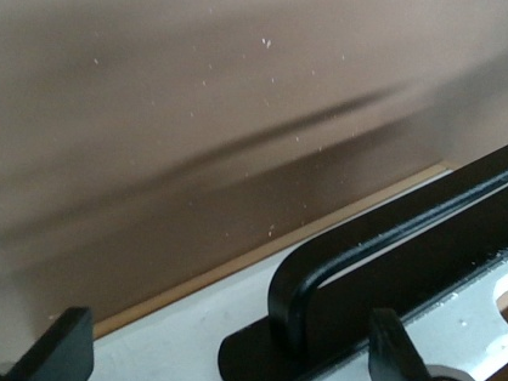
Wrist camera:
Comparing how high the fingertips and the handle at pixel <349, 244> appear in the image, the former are lower.
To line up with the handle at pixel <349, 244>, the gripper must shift right.
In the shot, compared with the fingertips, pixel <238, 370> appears lower.
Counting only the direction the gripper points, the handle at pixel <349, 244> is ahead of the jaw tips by 0.025 meters.
